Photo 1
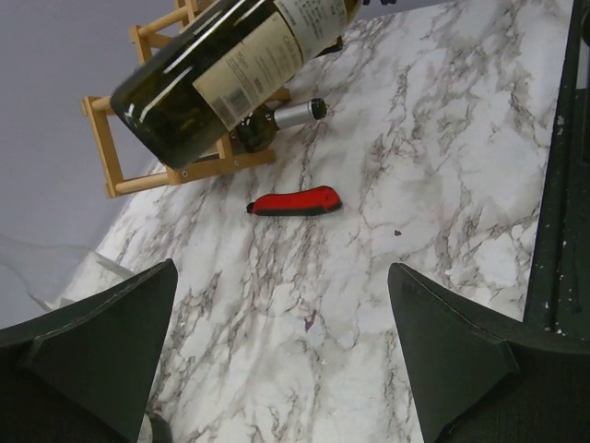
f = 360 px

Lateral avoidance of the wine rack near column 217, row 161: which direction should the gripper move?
Right

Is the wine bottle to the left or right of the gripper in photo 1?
Left

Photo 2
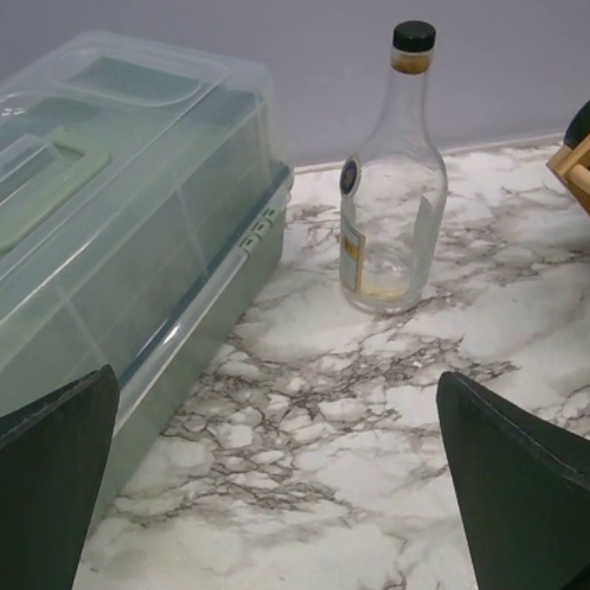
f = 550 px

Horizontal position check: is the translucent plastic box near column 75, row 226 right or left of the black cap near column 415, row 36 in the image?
Left

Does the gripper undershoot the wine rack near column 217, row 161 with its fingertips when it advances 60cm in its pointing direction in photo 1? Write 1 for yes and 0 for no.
0

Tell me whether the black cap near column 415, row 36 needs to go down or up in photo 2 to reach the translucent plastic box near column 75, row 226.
Down

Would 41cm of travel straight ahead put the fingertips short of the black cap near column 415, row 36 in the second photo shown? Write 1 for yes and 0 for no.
0

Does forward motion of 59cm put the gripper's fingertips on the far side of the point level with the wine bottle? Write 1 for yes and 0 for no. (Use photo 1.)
1

